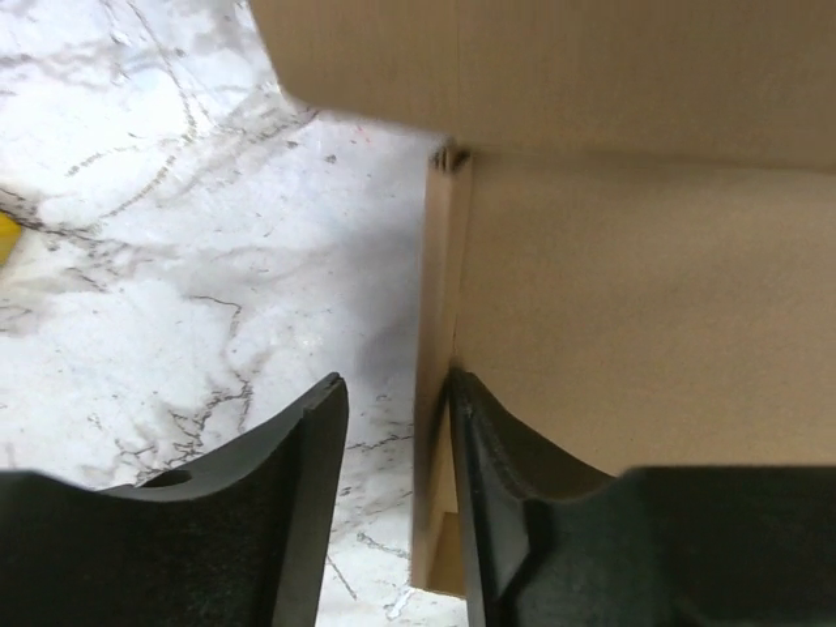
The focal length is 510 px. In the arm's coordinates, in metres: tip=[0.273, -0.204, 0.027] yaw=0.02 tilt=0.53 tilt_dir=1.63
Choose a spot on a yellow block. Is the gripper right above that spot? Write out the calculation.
Yellow block: at (9, 231)
Going straight down, the gripper lands at: (400, 363)
Offset right in the image ≈ -0.110 m
Offset up in the image ≈ 0.043 m
Image right, in the arm's axes = (cos(yaw), sin(yaw)) = (cos(0.02), sin(0.02)) = (1.000, 0.020)
Image up, in the arm's axes = (-sin(yaw), cos(yaw)) = (-0.020, 1.000)
Move = offset right × image right + offset up × image up = -0.110 × (1.000, 0.020) + 0.043 × (-0.020, 1.000) = (-0.111, 0.041) m
Goal = tip + move = (0.273, -0.204) + (-0.111, 0.041) = (0.162, -0.163) m
Distance to move = √((-0.111)² + 0.041²) = 0.118 m
Lined up (within 0.02 m)? 0.118 ≥ 0.02, so no
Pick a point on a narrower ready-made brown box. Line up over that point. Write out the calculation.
Narrower ready-made brown box: at (631, 227)
Going straight down, the gripper lands at: (400, 363)
Offset right in the image ≈ 0.061 m
Offset up in the image ≈ 0.046 m
Image right, in the arm's axes = (cos(yaw), sin(yaw)) = (cos(0.02), sin(0.02)) = (1.000, 0.020)
Image up, in the arm's axes = (-sin(yaw), cos(yaw)) = (-0.020, 1.000)
Move = offset right × image right + offset up × image up = 0.061 × (1.000, 0.020) + 0.046 × (-0.020, 1.000) = (0.060, 0.047) m
Goal = tip + move = (0.273, -0.204) + (0.060, 0.047) = (0.333, -0.157) m
Distance to move = √(0.060² + 0.047²) = 0.076 m
Already lined up (within 0.02 m)? 0.076 ≥ 0.02, so no
